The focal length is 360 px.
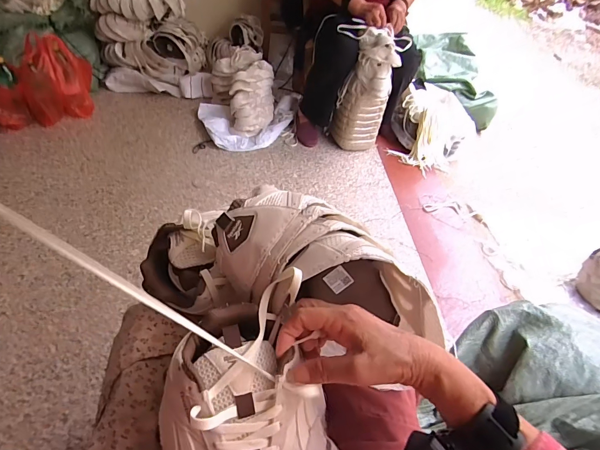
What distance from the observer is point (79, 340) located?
85.2 centimetres

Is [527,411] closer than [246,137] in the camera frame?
Yes

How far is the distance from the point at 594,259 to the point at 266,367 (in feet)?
4.255

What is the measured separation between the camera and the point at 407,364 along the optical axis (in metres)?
0.300

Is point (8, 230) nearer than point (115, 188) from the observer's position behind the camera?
Yes

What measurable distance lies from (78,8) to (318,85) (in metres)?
1.090

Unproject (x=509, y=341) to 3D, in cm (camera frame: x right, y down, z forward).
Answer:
(46.8, 26.0, 79.6)

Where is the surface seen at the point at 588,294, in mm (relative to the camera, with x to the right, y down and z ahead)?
(986, 237, 1213)

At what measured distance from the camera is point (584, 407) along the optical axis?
0.673 meters

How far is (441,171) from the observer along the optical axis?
1.527 metres

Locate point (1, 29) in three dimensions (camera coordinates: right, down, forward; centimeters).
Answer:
(-114.7, -75.1, 136.8)

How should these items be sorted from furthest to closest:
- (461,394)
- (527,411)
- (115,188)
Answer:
(115,188)
(527,411)
(461,394)

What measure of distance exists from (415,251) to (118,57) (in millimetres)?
1625

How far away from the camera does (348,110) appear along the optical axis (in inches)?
55.77

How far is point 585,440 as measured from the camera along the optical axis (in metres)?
0.657

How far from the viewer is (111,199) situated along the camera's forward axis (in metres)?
1.173

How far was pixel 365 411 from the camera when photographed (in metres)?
0.392

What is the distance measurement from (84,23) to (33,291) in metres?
1.259

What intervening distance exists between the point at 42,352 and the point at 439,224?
4.034 feet

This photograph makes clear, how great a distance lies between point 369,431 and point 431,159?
1.352 meters

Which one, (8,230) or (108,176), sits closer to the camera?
(8,230)

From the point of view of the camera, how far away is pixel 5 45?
1368 millimetres

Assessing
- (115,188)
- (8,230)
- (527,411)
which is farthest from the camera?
(115,188)
